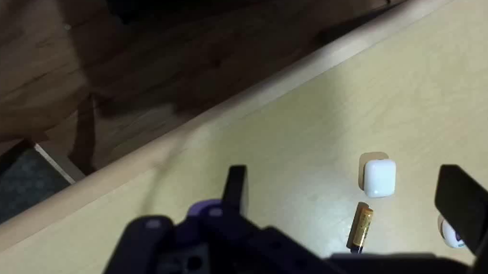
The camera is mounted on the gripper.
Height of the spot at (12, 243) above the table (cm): 0.0
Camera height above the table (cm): 44.4
